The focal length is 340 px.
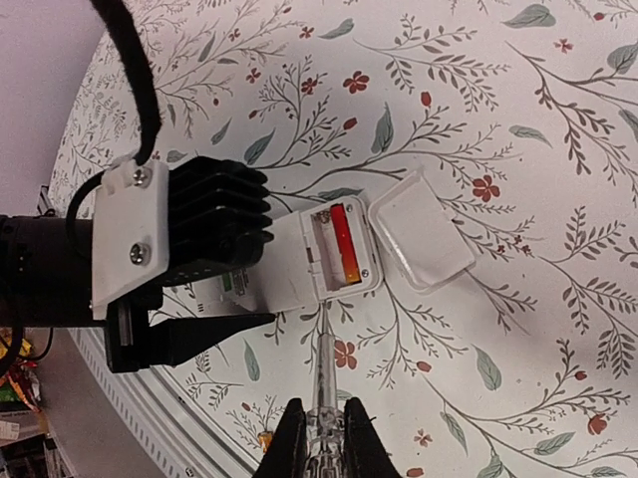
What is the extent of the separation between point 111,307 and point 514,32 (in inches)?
10.06

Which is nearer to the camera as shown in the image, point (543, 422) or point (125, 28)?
point (125, 28)

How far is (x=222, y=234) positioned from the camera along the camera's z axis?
0.296 ft

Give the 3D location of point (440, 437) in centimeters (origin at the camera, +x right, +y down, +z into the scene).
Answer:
(6.7, 11.2, 16.0)

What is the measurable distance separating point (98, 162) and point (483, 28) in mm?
448

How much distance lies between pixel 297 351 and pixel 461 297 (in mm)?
106

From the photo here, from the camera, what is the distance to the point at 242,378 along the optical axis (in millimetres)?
229

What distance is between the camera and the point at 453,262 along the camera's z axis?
165mm

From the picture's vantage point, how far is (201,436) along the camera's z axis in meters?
0.249

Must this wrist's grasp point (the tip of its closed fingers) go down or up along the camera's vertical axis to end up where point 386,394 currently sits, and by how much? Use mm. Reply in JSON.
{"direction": "down", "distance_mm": 38}

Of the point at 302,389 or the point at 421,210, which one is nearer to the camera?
the point at 421,210

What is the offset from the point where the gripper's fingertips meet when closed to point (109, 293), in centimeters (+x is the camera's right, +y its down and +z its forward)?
(-7.4, -3.3, 0.7)

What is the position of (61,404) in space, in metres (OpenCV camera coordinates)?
(-0.472, 0.305, 0.442)

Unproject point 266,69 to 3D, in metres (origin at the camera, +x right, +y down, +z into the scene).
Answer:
(-0.042, -0.130, 0.240)

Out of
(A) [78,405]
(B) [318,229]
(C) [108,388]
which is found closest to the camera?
(B) [318,229]

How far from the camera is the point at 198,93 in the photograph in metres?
0.278

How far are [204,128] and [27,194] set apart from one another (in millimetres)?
556

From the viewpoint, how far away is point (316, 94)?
215 mm

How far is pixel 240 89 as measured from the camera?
251 millimetres

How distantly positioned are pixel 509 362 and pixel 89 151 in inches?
20.85

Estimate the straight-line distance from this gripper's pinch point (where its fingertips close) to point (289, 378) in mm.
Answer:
125

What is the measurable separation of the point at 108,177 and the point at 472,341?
7.08 inches

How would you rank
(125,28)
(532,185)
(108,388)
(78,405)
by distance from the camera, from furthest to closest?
(78,405) → (108,388) → (532,185) → (125,28)

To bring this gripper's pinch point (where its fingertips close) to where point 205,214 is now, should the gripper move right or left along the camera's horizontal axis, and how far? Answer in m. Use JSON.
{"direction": "left", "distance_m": 0.032}

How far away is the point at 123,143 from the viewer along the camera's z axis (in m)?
0.343

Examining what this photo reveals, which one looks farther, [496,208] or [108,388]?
[108,388]

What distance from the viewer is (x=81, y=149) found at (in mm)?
419
